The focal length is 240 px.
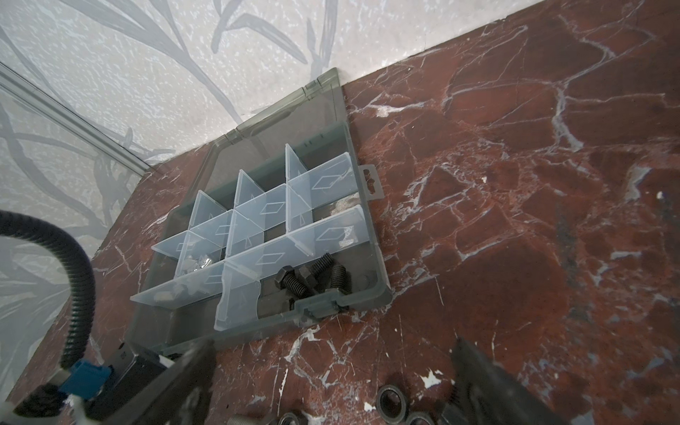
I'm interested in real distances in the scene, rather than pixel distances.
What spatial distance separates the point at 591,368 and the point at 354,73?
44.8cm

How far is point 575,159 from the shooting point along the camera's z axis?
19.7cm

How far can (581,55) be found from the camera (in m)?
0.239

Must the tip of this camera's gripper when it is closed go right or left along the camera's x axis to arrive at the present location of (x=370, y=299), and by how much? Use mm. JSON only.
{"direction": "right", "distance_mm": 29}

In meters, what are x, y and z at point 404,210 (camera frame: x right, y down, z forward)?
(0.075, -0.002, 0.244)

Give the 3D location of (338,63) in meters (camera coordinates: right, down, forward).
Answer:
(0.014, -0.248, 0.425)

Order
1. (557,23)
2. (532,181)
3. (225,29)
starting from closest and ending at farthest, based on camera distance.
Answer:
1. (532,181)
2. (557,23)
3. (225,29)

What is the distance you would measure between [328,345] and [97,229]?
2.391ft

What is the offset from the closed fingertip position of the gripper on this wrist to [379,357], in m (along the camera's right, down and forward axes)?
(0.040, 0.057, 0.096)

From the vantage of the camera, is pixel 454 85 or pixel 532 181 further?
pixel 454 85

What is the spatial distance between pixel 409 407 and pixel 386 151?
235 millimetres

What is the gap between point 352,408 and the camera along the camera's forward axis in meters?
0.182

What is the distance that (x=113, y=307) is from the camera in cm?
40.4

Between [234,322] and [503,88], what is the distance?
0.361m

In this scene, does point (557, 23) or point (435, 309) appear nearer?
point (435, 309)

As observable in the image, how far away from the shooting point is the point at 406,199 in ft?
0.820

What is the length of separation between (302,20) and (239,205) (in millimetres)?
301

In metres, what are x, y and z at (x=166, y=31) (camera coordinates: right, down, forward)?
(-0.287, -0.298, 0.419)

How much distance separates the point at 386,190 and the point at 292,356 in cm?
18.3

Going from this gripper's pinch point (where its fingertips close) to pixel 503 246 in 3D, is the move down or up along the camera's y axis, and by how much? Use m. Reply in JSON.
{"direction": "up", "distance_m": 0.026}

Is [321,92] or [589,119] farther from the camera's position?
[321,92]

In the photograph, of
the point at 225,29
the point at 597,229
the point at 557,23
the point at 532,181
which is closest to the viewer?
the point at 597,229

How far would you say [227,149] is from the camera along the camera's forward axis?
0.487 m

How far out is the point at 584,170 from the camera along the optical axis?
0.190m

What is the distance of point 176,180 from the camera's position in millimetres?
542

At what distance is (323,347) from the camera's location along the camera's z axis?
0.214 m

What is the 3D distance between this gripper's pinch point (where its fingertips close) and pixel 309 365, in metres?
0.141
